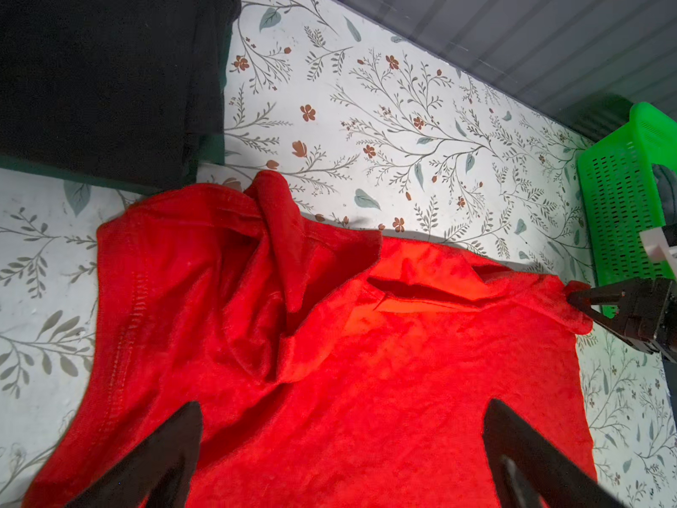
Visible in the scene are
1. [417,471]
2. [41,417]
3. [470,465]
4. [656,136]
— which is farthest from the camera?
[656,136]

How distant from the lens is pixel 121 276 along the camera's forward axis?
0.633ft

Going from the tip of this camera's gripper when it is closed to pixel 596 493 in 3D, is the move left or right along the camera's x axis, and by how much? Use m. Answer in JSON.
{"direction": "right", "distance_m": 0.054}

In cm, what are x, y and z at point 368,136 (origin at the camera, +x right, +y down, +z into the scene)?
(3.4, -12.1, 31.4)

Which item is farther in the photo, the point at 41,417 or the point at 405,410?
the point at 405,410

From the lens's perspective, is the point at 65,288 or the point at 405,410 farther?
the point at 405,410

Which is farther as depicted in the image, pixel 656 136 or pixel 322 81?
pixel 656 136

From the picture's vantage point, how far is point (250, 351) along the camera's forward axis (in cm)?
20.4

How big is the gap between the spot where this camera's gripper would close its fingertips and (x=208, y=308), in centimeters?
15.2

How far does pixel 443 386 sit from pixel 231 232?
25.2cm

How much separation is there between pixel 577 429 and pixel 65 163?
59.1 centimetres

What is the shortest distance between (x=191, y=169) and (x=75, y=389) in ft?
0.512

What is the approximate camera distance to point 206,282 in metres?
0.214

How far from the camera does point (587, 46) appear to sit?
1.321ft

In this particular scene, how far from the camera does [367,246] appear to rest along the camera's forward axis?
0.257 metres

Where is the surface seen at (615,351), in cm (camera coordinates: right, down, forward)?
(45.4, 14.9, 46.0)

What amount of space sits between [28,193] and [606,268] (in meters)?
0.688

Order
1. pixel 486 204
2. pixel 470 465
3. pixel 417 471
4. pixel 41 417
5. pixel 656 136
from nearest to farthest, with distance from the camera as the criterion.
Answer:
pixel 41 417 < pixel 417 471 < pixel 470 465 < pixel 486 204 < pixel 656 136

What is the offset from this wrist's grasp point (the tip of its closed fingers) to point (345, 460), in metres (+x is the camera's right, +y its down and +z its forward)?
(0.005, 0.111, 0.144)

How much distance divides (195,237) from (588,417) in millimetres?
548

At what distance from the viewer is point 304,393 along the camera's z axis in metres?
0.233

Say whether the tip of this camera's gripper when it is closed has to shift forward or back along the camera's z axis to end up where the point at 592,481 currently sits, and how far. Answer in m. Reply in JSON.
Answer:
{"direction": "back", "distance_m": 0.031}

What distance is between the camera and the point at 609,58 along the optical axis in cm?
41.8

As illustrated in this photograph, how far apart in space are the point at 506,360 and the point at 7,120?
0.467 meters

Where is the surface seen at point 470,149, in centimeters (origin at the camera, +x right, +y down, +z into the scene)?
(18.0, -13.4, 38.7)

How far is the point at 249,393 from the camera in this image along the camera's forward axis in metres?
0.212

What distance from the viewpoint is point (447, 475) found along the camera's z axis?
0.280m
